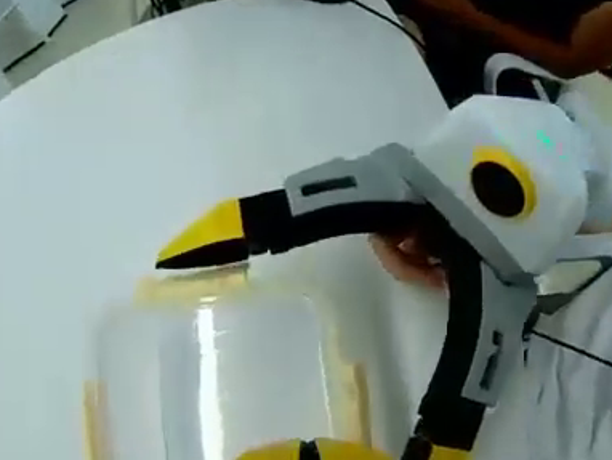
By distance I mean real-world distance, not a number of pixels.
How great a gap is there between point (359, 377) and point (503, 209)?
143mm

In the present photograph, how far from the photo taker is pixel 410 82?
1.018 ft

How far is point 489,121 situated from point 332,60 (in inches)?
11.19

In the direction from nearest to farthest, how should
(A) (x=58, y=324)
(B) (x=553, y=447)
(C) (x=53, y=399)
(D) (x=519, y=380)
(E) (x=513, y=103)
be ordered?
1. (E) (x=513, y=103)
2. (D) (x=519, y=380)
3. (C) (x=53, y=399)
4. (A) (x=58, y=324)
5. (B) (x=553, y=447)

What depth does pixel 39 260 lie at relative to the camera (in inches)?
10.63

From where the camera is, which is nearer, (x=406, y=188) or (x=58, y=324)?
(x=406, y=188)

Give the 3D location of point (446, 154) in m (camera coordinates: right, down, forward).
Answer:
(0.051, -0.029, 0.114)

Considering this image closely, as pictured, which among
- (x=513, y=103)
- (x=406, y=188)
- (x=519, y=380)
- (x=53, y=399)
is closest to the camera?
(x=513, y=103)

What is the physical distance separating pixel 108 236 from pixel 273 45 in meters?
0.278

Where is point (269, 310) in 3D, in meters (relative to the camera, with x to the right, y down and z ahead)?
(-0.025, 0.054, 0.225)

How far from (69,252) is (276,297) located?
8.38 inches

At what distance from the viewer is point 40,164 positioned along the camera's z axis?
13.22 inches

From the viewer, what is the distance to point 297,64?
337 millimetres

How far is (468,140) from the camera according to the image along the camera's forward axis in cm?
10.3

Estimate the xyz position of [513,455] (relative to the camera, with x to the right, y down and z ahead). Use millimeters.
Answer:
(145, 147, 160)

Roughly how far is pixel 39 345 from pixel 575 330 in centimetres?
63.9

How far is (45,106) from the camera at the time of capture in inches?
15.77

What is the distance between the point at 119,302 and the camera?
24.0 centimetres

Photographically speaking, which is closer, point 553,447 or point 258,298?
point 258,298

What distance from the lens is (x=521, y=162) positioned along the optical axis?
0.299 feet

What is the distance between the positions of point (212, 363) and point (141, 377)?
6.0 centimetres

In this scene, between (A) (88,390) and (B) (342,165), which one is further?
(A) (88,390)

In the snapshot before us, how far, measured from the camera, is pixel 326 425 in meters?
0.188
